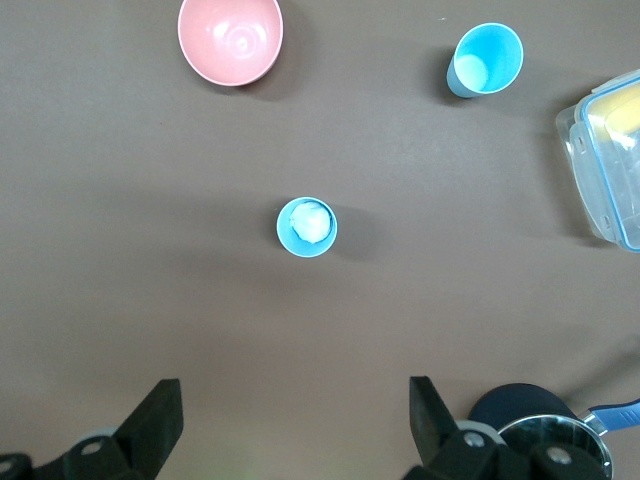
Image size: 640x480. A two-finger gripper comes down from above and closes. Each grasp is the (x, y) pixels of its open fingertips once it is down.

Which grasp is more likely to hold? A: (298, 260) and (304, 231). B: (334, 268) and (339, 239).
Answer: A

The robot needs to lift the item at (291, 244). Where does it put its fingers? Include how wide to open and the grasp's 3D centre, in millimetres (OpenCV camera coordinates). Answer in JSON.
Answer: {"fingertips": [[314, 235], [333, 251]], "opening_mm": 37, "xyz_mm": [2, 3, 572]}

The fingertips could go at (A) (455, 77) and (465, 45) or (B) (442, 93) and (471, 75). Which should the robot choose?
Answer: B

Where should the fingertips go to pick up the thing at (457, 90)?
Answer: [[448, 92], [465, 78]]

